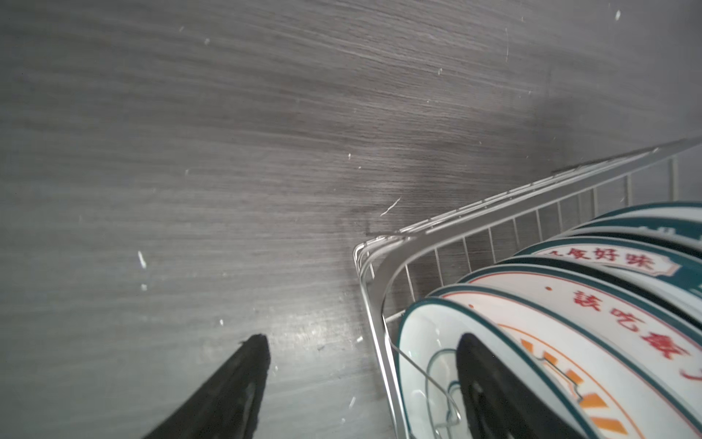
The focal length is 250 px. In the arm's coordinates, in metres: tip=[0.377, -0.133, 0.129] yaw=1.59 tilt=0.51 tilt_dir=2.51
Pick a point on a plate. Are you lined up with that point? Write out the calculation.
Plate: pixel (618, 395)
Spot straight below the gripper: (312, 266)
Error right in the picture ≈ 0.117 m
Error up in the picture ≈ -0.031 m
Picture right, in the arm's axes = (cos(yaw), sin(yaw)) = (cos(1.59), sin(1.59)) = (-0.019, 1.000)
Picture up, in the arm's axes = (-sin(yaw), cos(yaw)) = (-1.000, -0.019)
Move = error right × picture right + error up × picture up = 0.117 × (-0.019, 1.000) + (-0.031) × (-1.000, -0.019) = (0.029, 0.118) m
Goal = tip + move = (0.377, -0.133) + (0.029, 0.118) = (0.406, -0.015) m
Length of the move = √(0.029² + 0.118²) = 0.122 m
Lined up (within 0.02 m)? 0.122 ≥ 0.02, so no
